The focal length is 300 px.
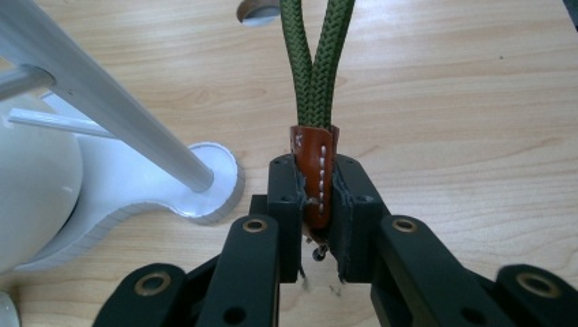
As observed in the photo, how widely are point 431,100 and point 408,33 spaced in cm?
6.9

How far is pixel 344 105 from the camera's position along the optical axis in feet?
0.760

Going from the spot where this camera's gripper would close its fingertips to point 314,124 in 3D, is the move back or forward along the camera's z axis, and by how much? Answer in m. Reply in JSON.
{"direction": "back", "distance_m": 0.020}

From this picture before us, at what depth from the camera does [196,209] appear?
0.205 metres

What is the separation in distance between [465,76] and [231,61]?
0.642 feet

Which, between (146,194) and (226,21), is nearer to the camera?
(146,194)

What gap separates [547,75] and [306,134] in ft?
0.724

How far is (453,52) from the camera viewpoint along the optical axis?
231 mm

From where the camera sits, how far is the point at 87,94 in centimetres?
11.6

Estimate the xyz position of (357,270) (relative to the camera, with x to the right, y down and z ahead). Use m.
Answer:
(0.019, 0.030, 0.081)

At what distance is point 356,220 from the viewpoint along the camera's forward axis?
7.8cm

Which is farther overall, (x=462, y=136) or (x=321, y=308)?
(x=462, y=136)

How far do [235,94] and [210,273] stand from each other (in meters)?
0.209

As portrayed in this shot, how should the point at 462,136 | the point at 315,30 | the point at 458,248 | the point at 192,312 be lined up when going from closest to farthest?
1. the point at 192,312
2. the point at 458,248
3. the point at 462,136
4. the point at 315,30

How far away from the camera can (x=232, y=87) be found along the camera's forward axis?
0.857ft

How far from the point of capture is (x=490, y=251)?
17.2 centimetres

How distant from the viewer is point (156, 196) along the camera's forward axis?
0.708 ft

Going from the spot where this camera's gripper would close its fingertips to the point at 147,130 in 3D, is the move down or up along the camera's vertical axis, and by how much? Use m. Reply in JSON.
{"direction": "up", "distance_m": 0.023}

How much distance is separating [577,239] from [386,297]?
6.58 inches

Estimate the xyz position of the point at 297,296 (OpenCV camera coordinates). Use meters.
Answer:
(0.006, 0.082, 0.182)

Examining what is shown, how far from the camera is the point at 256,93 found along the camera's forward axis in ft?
0.832

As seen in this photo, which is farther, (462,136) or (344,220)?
(462,136)

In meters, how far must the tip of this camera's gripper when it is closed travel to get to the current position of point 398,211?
0.103

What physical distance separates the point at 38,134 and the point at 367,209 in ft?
0.657

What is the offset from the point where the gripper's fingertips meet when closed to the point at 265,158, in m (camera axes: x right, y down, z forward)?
(-0.026, -0.010, 0.114)

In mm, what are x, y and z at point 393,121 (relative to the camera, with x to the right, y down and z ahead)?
(77, -30, 218)

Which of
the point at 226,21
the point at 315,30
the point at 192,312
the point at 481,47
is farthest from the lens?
the point at 226,21
